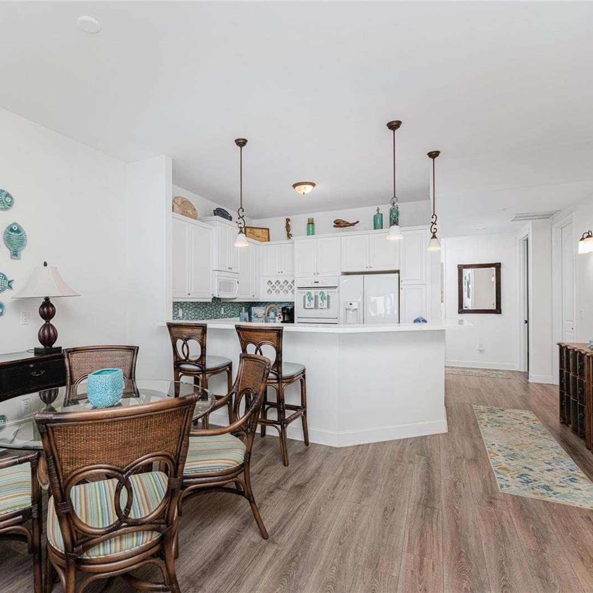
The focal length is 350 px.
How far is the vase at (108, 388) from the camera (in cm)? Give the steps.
Edges: (105, 368), (105, 407)
Actual span ≈ 22.3 cm
Span in the image = 407 - 368 = 39 px
Depth = focal length × actual span / span in the image = 350 × 22.3 / 39 = 200.1 cm
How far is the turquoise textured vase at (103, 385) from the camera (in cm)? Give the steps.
Edges: (105, 368), (105, 407)
Actual span ≈ 22.3 cm
Span in the image = 407 - 368 = 39 px
Depth = focal length × actual span / span in the image = 350 × 22.3 / 39 = 200.1 cm
